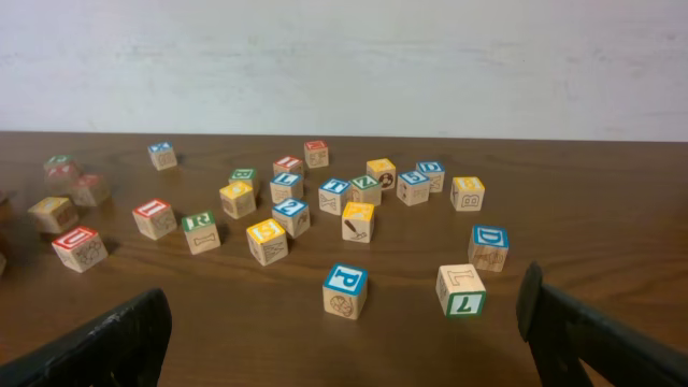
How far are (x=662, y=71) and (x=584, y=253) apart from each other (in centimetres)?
37.9

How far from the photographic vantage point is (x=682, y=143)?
1.866ft

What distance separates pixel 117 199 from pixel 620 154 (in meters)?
0.745

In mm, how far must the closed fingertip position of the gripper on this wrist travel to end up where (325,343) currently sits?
200

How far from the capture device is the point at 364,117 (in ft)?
1.978

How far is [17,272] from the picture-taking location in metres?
0.353

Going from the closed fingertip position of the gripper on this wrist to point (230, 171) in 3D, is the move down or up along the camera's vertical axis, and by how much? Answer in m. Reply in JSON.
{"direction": "up", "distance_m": 0.066}

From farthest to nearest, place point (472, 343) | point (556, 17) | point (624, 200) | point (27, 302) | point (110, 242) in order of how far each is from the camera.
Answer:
point (556, 17), point (624, 200), point (110, 242), point (27, 302), point (472, 343)

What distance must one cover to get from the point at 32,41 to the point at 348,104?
54.9 centimetres

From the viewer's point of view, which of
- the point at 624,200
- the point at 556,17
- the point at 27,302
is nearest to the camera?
the point at 27,302

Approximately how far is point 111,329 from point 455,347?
0.841 feet

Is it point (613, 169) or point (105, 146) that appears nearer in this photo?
point (613, 169)

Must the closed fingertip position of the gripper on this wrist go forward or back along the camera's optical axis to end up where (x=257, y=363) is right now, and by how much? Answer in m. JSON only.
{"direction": "forward", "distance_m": 0.167}

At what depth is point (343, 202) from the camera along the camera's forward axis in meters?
0.411

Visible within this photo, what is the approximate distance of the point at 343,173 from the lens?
50.8cm

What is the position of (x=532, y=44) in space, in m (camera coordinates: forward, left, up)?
(0.519, -0.288, 0.221)

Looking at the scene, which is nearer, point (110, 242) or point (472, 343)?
point (472, 343)

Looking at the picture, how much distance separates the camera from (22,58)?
60.7cm

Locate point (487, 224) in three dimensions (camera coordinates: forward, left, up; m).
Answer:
(0.401, -0.169, -0.037)

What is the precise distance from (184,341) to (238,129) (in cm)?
43.1

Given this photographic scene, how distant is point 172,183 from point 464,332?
1.389 ft

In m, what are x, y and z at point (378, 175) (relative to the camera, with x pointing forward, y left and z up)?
(0.449, -0.049, 0.021)

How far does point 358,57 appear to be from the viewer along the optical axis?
1.813 feet

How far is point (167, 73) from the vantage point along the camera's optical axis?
595 mm

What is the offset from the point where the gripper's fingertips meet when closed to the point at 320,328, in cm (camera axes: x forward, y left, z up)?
(19.2, 1.6, -7.8)

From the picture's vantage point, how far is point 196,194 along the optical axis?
47.3 cm
